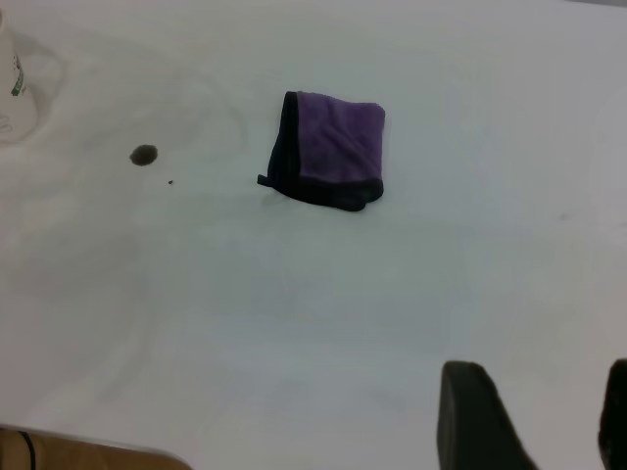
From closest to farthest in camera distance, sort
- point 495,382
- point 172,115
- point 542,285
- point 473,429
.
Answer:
point 473,429 < point 495,382 < point 542,285 < point 172,115

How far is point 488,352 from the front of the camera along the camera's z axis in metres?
0.492

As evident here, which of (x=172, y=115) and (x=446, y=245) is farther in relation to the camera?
(x=172, y=115)

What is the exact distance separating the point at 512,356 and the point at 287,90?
354 millimetres

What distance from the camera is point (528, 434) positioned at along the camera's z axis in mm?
459

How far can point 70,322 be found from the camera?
1.653 feet

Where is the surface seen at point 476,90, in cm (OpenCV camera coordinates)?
(18.1, -16.1, 64.4)

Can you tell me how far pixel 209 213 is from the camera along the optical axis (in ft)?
1.839

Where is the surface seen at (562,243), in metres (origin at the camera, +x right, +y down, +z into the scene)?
(0.232, 0.003, 0.547)

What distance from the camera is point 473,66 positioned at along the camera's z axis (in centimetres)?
66.3

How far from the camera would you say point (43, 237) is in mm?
547

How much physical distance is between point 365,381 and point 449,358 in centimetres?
7.2

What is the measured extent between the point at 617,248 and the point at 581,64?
23.7 cm

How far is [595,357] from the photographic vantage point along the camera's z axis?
491 mm

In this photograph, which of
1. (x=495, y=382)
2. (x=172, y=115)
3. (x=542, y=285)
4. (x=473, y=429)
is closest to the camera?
(x=473, y=429)

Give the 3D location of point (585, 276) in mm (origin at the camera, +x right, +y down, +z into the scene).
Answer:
(244, 32, 529)

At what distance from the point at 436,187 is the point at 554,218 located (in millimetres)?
112

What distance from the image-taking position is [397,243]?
0.545 meters

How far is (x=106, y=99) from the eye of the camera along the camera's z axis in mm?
634

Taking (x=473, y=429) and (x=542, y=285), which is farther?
(x=542, y=285)

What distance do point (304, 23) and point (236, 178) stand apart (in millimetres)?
233

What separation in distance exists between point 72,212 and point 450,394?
1.684ft

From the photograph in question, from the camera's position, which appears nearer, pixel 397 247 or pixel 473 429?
pixel 473 429
